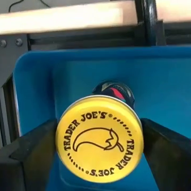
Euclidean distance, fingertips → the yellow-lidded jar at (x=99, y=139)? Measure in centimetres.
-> 2.1 centimetres.
